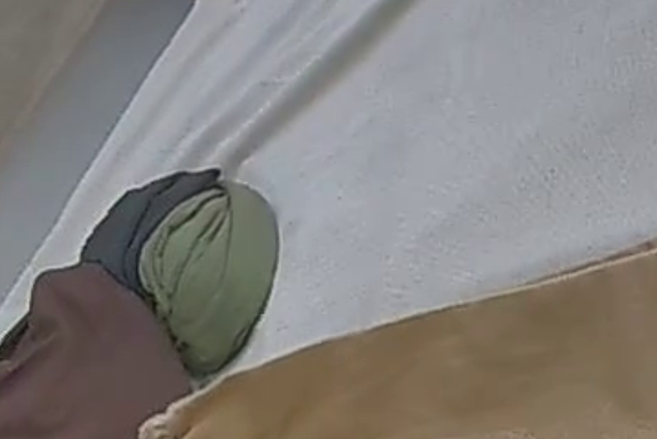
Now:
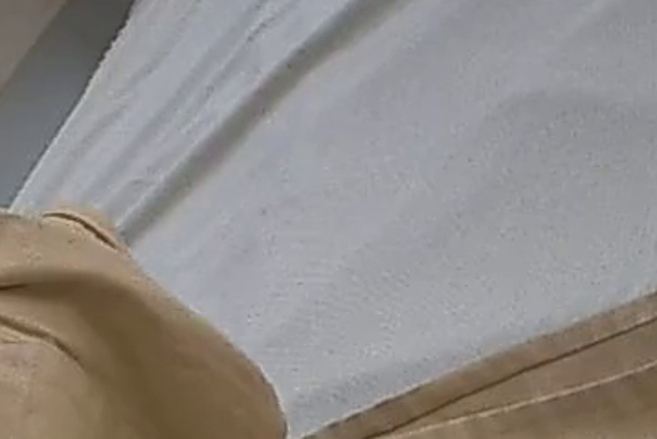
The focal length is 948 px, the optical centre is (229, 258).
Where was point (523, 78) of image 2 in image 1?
out of view
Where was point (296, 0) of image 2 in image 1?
out of view
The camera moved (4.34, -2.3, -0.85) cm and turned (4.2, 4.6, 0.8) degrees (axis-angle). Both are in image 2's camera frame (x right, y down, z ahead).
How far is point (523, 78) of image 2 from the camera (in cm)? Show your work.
Match in image 1: out of view, so can't triangulate
Estimated depth: about 45.3 cm
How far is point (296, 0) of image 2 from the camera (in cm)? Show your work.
Match in image 1: out of view, so can't triangulate
Estimated depth: about 82.1 cm
